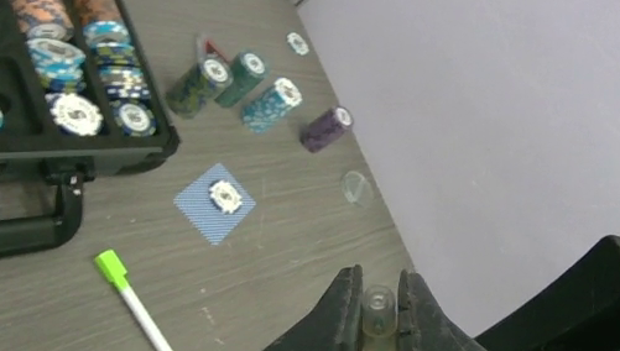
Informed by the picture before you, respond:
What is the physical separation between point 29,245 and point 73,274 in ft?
0.14

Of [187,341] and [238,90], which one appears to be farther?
[238,90]

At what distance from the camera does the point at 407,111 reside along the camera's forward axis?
82.6 cm

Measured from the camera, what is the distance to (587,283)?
16.0cm

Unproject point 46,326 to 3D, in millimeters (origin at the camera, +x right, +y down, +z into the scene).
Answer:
(-195, 114, 419)

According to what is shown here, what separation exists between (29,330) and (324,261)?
0.34 meters

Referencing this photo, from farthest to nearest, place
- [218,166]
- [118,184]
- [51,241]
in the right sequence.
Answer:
[218,166] > [118,184] > [51,241]

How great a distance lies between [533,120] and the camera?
70.8cm

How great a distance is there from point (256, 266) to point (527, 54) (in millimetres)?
458

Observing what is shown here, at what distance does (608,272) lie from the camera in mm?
156

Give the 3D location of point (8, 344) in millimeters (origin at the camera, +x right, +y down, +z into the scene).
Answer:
(-210, 120, 397)

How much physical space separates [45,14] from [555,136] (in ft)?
1.93

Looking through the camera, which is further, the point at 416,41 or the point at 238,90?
the point at 416,41

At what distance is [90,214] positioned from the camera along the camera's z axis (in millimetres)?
488

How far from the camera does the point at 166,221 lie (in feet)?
1.76

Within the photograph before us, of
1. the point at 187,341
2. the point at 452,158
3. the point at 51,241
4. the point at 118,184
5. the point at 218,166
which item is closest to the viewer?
the point at 51,241

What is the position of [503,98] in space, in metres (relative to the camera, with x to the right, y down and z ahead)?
(0.272, -0.110, 0.735)

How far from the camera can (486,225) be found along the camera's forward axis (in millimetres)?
753

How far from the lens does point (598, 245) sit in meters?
0.16

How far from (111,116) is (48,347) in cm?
19.4

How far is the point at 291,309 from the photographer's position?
591 mm

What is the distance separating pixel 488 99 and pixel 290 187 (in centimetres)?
31.0

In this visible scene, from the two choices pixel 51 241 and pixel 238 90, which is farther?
pixel 238 90
